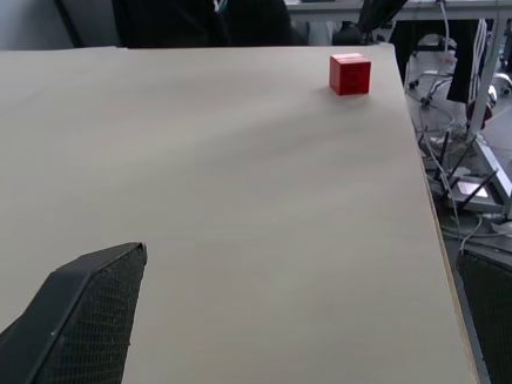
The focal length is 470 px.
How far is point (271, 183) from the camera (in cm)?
31.6
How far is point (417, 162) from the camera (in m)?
0.331
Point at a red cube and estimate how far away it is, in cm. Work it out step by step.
Position in the image: (350, 73)
Opposite edges: (350, 53), (350, 95)
Size in pixels = 95 − 53 = 42 px
Actual size ≈ 4.4 cm
Distance from the camera = focal length × actual size / size in pixels = 470 × 4.4 / 42 = 49.2 cm
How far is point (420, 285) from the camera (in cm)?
21.9
